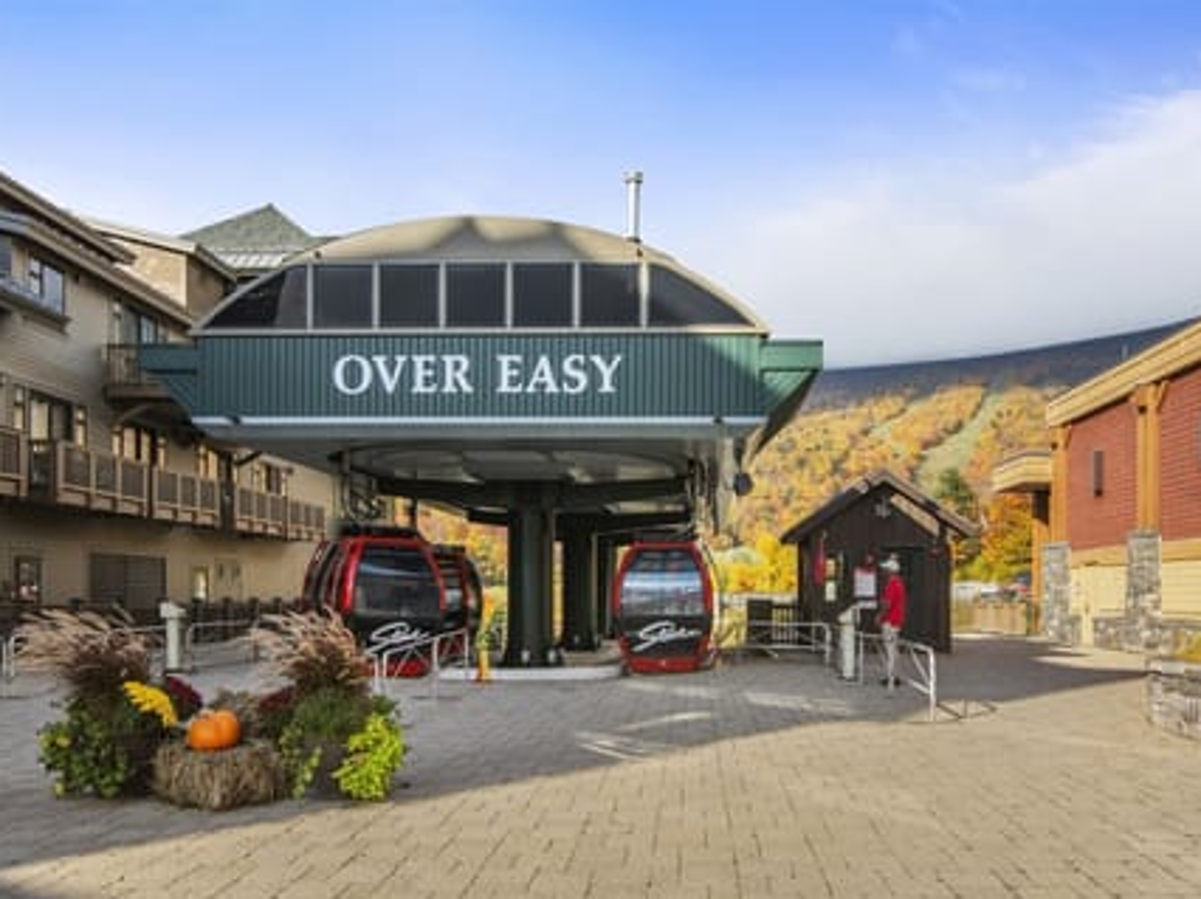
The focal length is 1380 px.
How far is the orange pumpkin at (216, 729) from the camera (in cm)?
968.8
